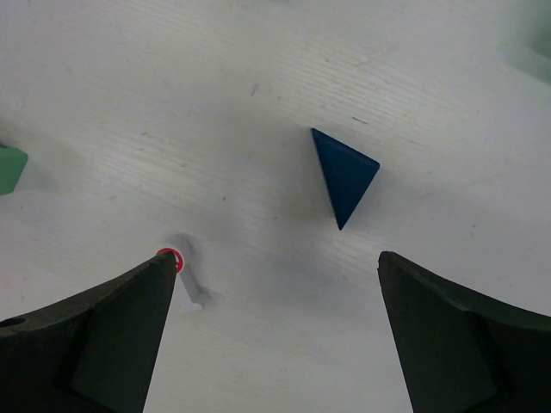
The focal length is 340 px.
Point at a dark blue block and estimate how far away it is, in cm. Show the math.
Location: (349, 171)
Opposite edges: (324, 179), (379, 164)
Size in pixels = √((379 - 324)² + (179 - 164)²) = 57 px
Actual size ≈ 2.8 cm
Distance from the camera = focal length · actual size / size in pixels = 340 · 2.8 / 57 = 16.7 cm
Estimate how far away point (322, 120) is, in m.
0.193
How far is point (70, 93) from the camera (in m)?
0.200
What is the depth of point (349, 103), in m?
0.190
